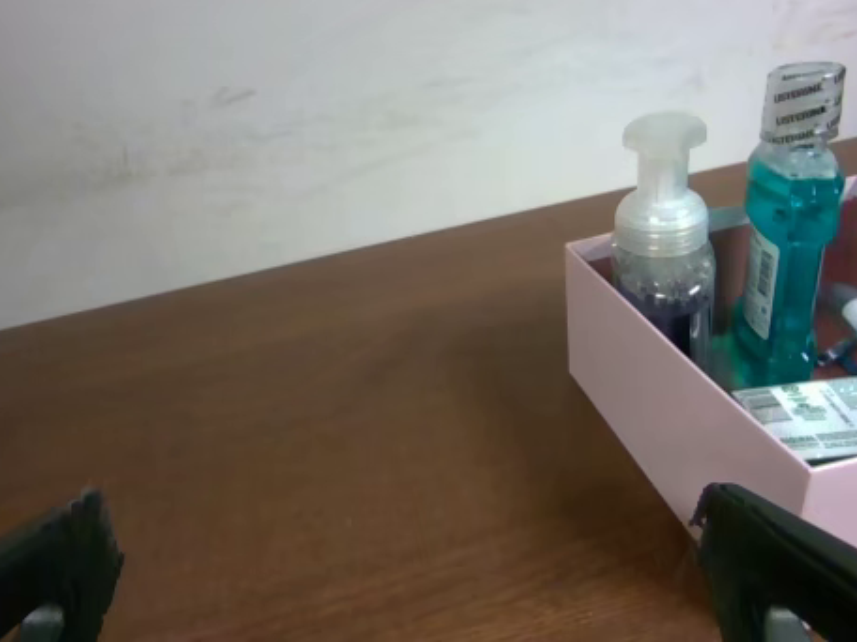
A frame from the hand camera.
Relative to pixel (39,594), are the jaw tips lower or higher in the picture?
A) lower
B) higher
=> B) higher
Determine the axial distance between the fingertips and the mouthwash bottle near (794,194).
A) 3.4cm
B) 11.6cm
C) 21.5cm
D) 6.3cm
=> C) 21.5cm
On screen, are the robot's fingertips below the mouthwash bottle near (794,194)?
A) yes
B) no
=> A) yes
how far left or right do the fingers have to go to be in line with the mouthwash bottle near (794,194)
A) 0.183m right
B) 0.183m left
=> A) 0.183m right
